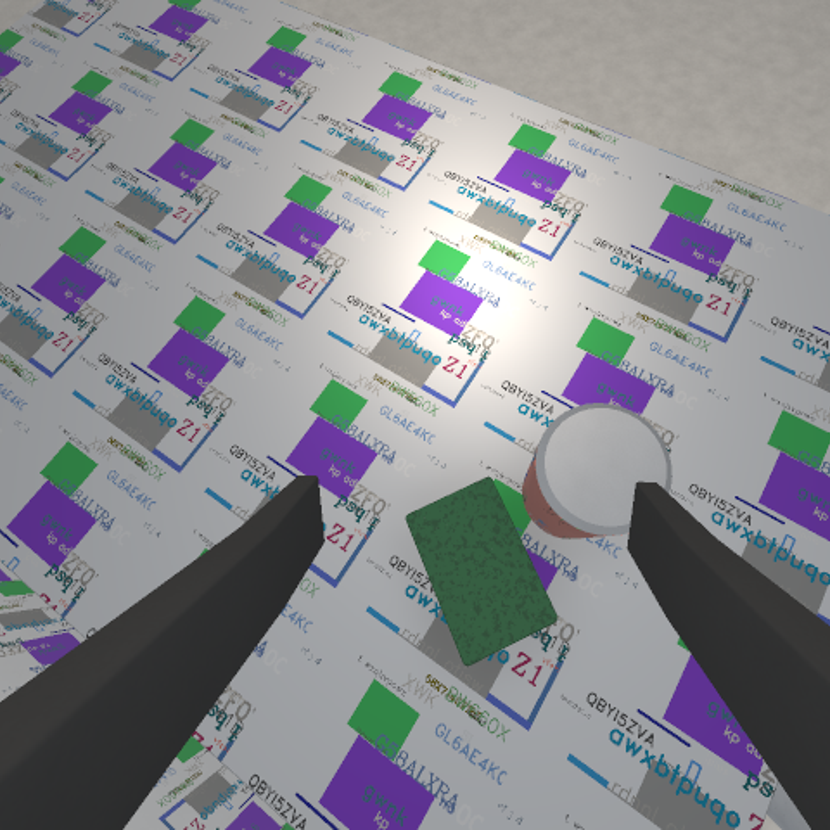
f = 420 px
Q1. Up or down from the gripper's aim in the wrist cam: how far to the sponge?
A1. Moving 117mm down aligns it.

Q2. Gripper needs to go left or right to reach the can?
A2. Pretty sure it's right.

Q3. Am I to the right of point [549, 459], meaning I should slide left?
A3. No

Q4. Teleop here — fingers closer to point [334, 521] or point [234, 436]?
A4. Looks like point [334, 521].

